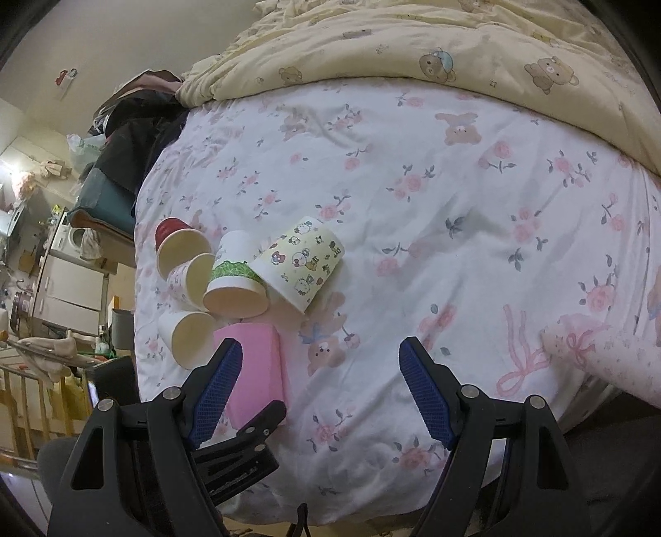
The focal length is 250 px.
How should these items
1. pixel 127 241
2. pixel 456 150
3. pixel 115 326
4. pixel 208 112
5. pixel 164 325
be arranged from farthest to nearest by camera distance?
pixel 115 326 → pixel 208 112 → pixel 127 241 → pixel 164 325 → pixel 456 150

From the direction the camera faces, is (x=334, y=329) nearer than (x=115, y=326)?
Yes

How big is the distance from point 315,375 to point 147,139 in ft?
3.547

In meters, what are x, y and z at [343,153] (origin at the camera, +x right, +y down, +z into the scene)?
(0.030, -0.155, 0.297)

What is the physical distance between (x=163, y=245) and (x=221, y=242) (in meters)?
0.094

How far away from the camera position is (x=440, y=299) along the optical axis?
0.625 ft

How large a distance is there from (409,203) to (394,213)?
0.74 inches

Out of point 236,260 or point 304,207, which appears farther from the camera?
point 304,207

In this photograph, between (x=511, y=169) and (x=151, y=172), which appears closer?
(x=511, y=169)

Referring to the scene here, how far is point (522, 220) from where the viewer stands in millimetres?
163

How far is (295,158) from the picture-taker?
34.1 centimetres

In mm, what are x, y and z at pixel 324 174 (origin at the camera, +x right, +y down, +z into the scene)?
(6, -125, 302)

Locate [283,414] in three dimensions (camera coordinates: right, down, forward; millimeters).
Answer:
(-31, 117, 188)

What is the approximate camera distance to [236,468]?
0.389ft

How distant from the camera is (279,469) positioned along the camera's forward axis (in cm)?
19.2

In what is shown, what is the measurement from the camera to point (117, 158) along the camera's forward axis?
55.7 cm

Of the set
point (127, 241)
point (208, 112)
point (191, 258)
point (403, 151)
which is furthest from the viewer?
point (208, 112)

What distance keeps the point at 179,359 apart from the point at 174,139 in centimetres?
74.4

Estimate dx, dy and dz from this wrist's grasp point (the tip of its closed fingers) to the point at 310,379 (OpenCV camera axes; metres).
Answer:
(-0.010, 0.059, 0.090)

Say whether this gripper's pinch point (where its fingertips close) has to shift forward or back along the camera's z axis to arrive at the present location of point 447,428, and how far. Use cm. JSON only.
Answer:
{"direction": "back", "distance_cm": 6.8}

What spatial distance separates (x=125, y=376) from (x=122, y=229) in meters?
0.632

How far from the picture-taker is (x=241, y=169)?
1.314ft

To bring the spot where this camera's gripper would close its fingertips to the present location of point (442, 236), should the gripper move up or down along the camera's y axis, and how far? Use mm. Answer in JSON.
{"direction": "up", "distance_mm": 70}

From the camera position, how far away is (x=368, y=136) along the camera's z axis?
0.280m

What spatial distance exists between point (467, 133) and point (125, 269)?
2.425 meters

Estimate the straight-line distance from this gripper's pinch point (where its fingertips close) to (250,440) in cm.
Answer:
9.2

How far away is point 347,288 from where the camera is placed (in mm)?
238
